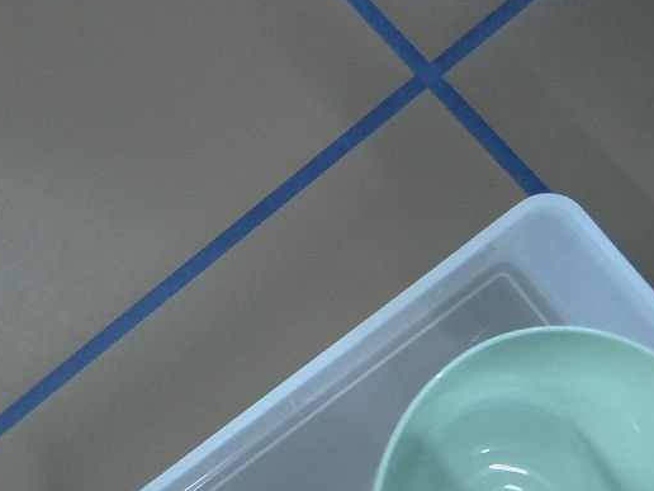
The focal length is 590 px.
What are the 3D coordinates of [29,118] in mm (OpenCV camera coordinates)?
(-176, -75, 347)

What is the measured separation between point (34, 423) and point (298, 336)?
0.153 metres

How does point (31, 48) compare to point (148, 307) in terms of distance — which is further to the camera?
point (31, 48)

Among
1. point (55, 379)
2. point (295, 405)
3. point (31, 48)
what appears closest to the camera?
point (295, 405)

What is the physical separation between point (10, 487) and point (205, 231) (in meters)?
0.173

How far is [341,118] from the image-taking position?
0.322 meters

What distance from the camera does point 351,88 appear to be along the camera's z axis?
1.062 ft

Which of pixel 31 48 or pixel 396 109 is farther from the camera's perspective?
pixel 31 48

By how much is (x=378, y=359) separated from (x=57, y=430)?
177 millimetres

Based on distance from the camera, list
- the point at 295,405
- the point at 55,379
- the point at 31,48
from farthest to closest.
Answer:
the point at 31,48 → the point at 55,379 → the point at 295,405

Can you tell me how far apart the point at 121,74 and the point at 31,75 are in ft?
0.189

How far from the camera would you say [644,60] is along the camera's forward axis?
305 mm

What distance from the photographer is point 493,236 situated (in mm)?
202

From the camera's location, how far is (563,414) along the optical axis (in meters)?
0.214

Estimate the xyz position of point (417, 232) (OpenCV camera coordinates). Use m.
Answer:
(0.048, -0.007, 0.308)

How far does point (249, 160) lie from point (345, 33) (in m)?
0.090

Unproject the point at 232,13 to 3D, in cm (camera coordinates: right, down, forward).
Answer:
(-5.5, -13.5, 33.9)

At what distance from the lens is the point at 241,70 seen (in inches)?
13.13

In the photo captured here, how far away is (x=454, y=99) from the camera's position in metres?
0.316

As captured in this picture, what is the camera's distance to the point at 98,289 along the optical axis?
0.327 meters

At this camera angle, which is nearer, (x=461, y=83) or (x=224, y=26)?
(x=461, y=83)

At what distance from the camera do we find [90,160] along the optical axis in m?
0.338

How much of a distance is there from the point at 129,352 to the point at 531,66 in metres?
0.265
